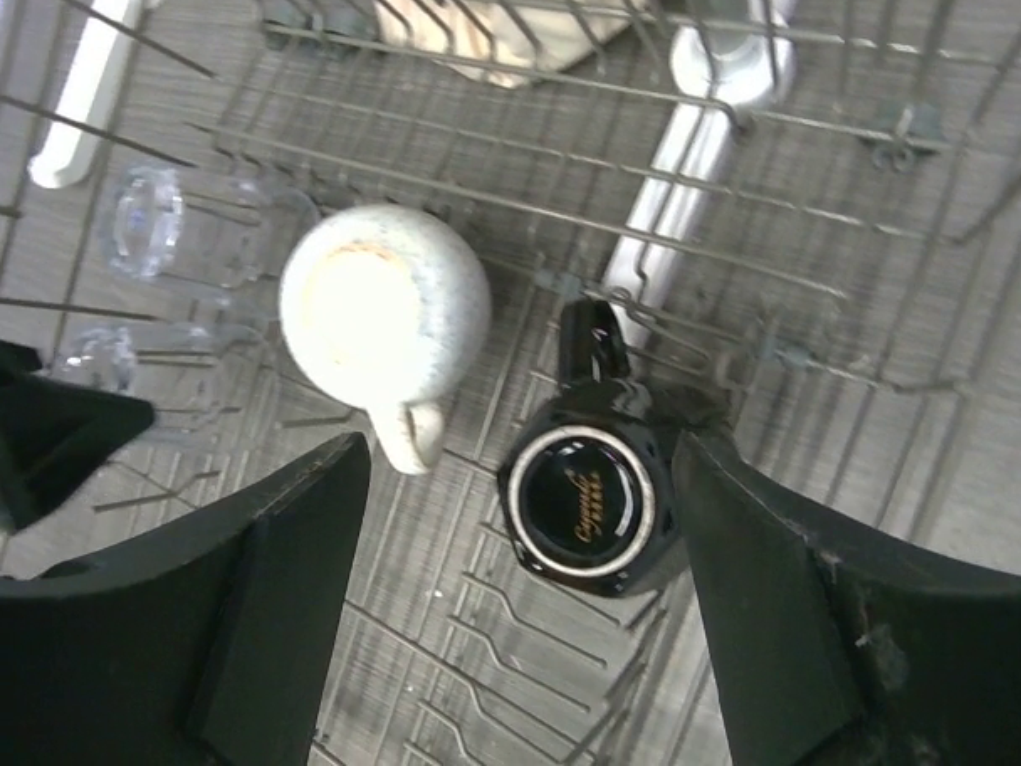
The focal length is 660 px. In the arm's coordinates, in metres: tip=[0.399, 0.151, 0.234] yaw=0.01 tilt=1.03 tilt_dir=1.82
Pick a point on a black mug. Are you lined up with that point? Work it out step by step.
Black mug: pixel (588, 498)
Spot straight below the gripper: (591, 446)
Offset right in the image ≈ -0.002 m
Offset up in the image ≈ -0.016 m
Image right, in the arm's axes = (cos(yaw), sin(yaw)) = (cos(0.01), sin(0.01)) = (1.000, 0.010)
Image up, in the arm's axes = (-sin(yaw), cos(yaw)) = (-0.010, 1.000)
Move = offset right · image right + offset up · image up = -0.002 · (1.000, 0.010) + (-0.016) · (-0.010, 1.000) = (-0.002, -0.016) m
New position = tip + move = (0.399, 0.151) + (-0.002, -0.016) = (0.397, 0.135) m
Length of the move = √((-0.002)² + (-0.016)²) = 0.016 m
Lined up (within 0.02 m)? 0.016 < 0.02, so yes
